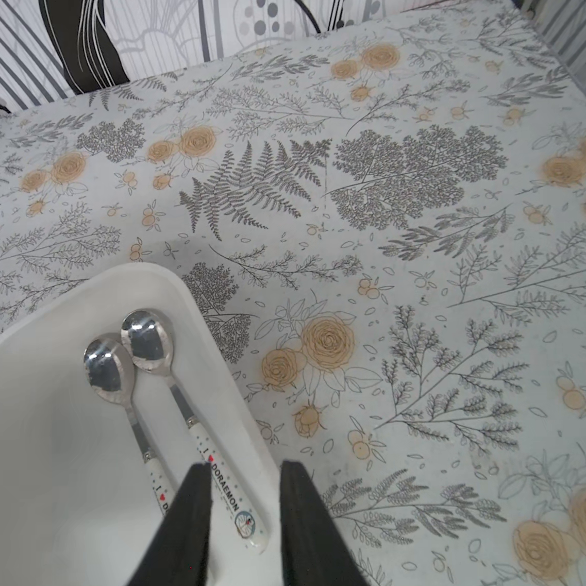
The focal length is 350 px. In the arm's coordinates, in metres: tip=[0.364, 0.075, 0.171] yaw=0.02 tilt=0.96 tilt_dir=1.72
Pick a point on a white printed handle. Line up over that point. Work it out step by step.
White printed handle: at (248, 525)
Where the gripper would land: (286, 480)
Error right in the image ~ -0.024 m
Error up in the image ~ -0.024 m
Image right, in the arm's axes = (cos(yaw), sin(yaw)) = (cos(0.02), sin(0.02)) = (1.000, 0.020)
Image up, in the arm's axes = (-sin(yaw), cos(yaw)) = (-0.020, 1.000)
Move = error right * image right + error up * image up = -0.024 * (1.000, 0.020) + (-0.024) * (-0.020, 1.000) = (-0.024, -0.024) m
Goal = tip + move = (0.364, 0.075) + (-0.024, -0.024) = (0.340, 0.051) m
Length of the move = sqrt((-0.024)**2 + (-0.024)**2) = 0.034 m
Lined up to begin with (within 0.02 m)? 0.034 >= 0.02, so no
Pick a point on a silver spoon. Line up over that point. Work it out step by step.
Silver spoon: at (145, 334)
Where the gripper would land: (286, 480)
Error right in the image ~ -0.102 m
Error up in the image ~ 0.091 m
Image right, in the arm's axes = (cos(yaw), sin(yaw)) = (cos(0.02), sin(0.02)) = (1.000, 0.020)
Image up, in the arm's axes = (-sin(yaw), cos(yaw)) = (-0.020, 1.000)
Move = error right * image right + error up * image up = -0.102 * (1.000, 0.020) + 0.091 * (-0.020, 1.000) = (-0.104, 0.089) m
Goal = tip + move = (0.364, 0.075) + (-0.104, 0.089) = (0.260, 0.164) m
Length of the move = sqrt((-0.104)**2 + 0.089**2) = 0.137 m
Lined up to begin with (within 0.02 m)? 0.137 >= 0.02, so no
